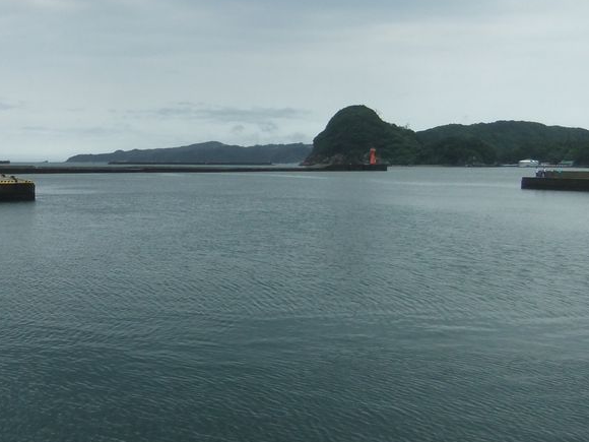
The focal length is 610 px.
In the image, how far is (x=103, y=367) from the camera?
9.72 m

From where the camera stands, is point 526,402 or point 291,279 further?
point 291,279

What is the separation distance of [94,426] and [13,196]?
136 feet

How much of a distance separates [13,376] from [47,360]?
0.84m

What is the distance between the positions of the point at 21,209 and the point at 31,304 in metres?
27.8

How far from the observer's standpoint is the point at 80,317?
1280cm

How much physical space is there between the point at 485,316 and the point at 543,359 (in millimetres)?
2852

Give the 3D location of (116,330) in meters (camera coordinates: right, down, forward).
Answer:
(-3.51, 2.17, 11.84)

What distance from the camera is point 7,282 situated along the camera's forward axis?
1611 cm

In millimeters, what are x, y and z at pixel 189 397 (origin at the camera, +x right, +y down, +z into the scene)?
(-1507, 2519, 8706)

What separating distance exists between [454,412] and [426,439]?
102 centimetres

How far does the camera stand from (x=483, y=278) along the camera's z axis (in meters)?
18.3

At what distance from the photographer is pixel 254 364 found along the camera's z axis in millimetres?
10165

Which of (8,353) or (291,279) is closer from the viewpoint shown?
(8,353)

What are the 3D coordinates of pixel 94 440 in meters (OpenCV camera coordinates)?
(-2.43, 2.68, 7.33)

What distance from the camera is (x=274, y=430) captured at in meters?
7.87

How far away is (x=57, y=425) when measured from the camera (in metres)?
7.66

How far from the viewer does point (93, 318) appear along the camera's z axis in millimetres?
12737

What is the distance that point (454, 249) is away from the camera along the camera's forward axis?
24.2 m

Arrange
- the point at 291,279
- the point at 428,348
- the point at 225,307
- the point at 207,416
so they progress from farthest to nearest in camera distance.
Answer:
the point at 291,279 > the point at 225,307 > the point at 428,348 > the point at 207,416

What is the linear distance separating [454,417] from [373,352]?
2.75 metres

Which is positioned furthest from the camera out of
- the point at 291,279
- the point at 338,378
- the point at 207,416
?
the point at 291,279
